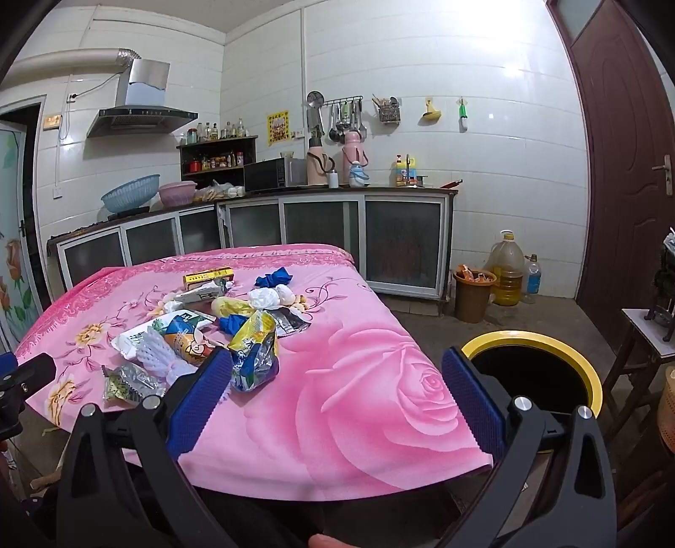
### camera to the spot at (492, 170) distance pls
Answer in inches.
Estimated at 59.6 inches.

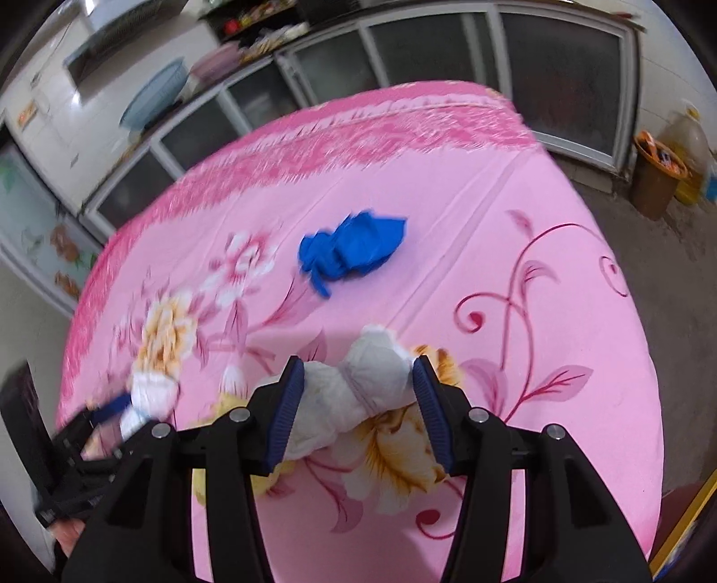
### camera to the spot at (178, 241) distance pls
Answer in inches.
Estimated at 13.2 inches.

